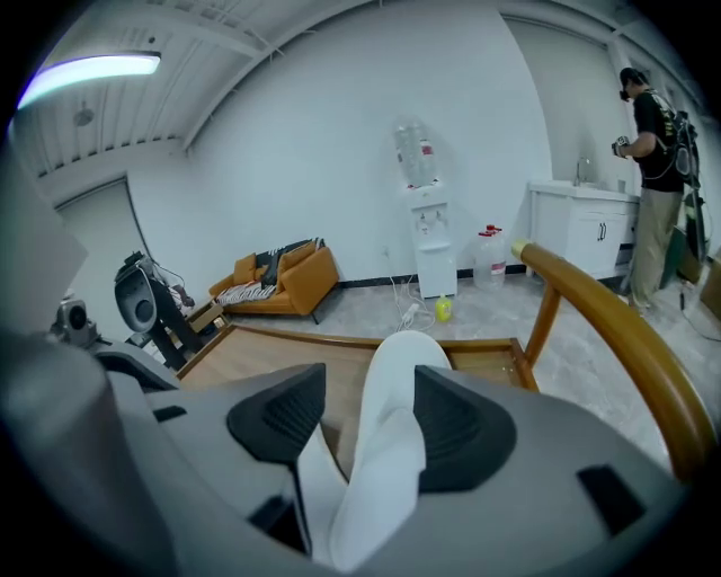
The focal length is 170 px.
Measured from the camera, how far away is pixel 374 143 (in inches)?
44.39

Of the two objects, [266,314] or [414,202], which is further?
[266,314]

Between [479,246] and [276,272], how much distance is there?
6.067 feet

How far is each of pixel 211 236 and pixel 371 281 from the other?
2.617 metres

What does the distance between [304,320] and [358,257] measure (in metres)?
0.830

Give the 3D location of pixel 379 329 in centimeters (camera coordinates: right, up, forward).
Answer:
(10.0, -33.8, 123.4)

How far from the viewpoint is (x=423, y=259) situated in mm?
1220

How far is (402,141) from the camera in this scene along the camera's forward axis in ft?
2.992

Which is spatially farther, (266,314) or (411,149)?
(266,314)

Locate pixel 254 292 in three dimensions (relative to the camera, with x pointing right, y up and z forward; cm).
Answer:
(-116.6, -8.6, 158.8)

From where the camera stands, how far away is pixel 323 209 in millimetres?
1539

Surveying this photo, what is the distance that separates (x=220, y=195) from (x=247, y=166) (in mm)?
740

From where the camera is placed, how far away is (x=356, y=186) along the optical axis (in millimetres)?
1350

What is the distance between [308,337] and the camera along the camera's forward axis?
0.306 metres

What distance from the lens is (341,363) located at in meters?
0.250

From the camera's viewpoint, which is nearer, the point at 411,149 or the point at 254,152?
the point at 411,149

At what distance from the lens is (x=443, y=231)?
3.587ft

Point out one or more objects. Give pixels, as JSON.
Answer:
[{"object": "slipper", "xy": [393, 378]}]
